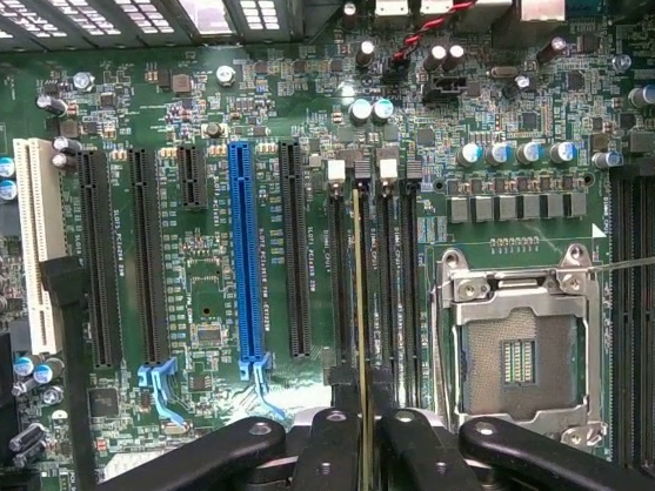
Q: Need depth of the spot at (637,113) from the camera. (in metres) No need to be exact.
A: Approximately 0.20 m
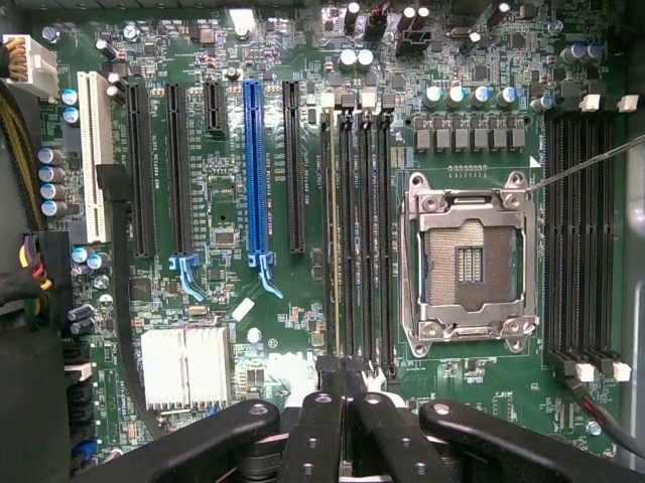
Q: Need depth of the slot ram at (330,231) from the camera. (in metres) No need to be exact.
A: Approximately 0.22 m
